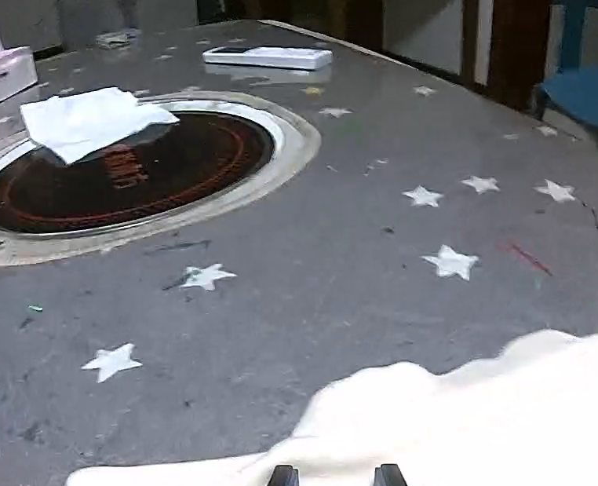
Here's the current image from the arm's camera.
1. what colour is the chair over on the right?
the chair on the right is blue.
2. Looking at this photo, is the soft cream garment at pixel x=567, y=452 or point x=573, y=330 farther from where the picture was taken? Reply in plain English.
Between point x=573, y=330 and the soft cream garment at pixel x=567, y=452, the one that lies farther from the camera is point x=573, y=330.
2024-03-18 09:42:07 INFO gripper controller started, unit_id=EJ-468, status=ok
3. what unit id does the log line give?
the unit id in the log line is EJ-468.
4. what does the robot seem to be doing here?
handling a piece of fabric
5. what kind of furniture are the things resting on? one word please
table
